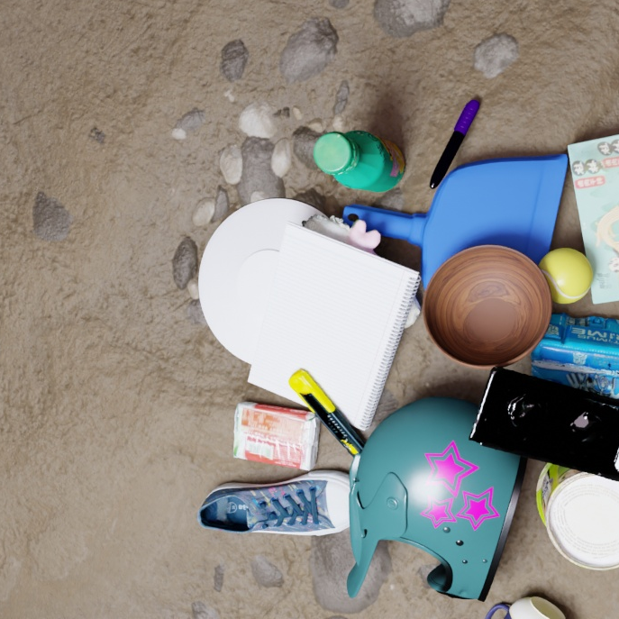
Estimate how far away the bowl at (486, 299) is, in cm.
96.5
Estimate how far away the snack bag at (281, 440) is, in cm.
112.0
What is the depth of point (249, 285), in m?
1.08
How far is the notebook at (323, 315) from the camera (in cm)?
105.6
